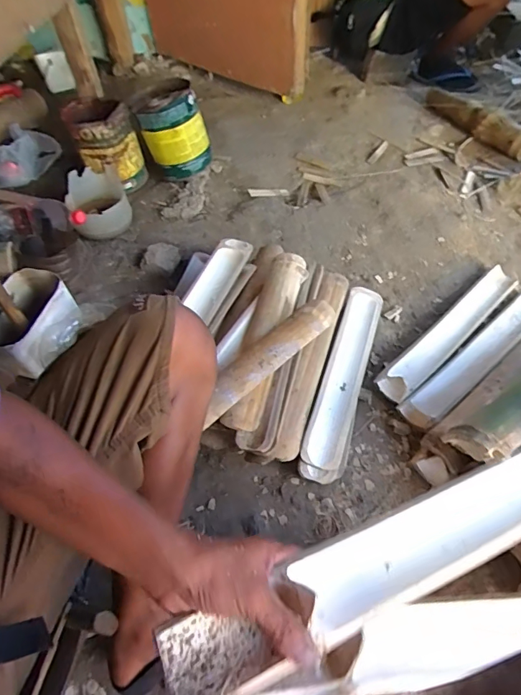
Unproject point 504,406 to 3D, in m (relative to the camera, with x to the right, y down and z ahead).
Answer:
(0.377, 0.092, 0.673)

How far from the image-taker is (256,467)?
2.436 ft

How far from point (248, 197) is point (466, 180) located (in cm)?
61.2

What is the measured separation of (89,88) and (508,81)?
1.427 metres

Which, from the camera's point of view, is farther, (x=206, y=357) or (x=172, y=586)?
(x=206, y=357)

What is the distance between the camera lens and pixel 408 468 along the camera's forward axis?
73.6 centimetres

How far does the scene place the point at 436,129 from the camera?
4.566 ft

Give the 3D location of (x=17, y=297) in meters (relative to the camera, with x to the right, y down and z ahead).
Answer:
(-0.516, -0.106, 0.919)

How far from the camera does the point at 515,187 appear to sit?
1168mm

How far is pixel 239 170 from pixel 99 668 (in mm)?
1205

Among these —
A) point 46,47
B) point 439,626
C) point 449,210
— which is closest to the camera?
point 439,626

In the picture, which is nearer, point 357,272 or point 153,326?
point 153,326

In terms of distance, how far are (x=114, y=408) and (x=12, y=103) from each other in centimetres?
139.8

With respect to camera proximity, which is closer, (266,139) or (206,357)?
(206,357)

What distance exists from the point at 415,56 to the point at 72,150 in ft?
4.108

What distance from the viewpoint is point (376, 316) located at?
87.5 cm

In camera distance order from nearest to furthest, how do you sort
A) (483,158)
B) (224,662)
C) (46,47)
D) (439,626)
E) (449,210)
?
(224,662), (439,626), (449,210), (483,158), (46,47)

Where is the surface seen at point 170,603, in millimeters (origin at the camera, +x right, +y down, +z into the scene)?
(-68, 192, 326)

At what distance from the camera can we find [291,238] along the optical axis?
109.8 centimetres

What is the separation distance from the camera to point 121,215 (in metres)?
1.094

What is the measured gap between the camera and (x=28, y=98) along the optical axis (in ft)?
4.470

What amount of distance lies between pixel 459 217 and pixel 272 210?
1.584 feet

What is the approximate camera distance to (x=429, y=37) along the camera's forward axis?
147.7 cm
